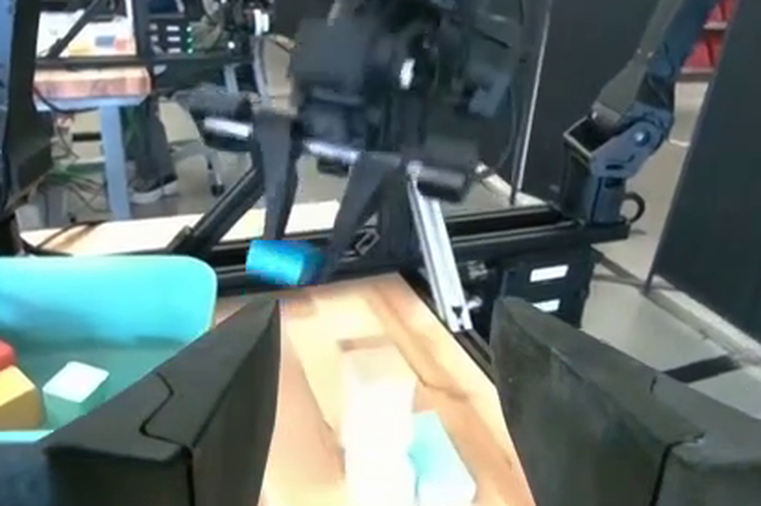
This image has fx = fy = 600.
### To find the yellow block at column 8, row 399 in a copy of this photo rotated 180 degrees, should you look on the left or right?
right

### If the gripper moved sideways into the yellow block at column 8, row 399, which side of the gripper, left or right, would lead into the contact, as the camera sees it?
left

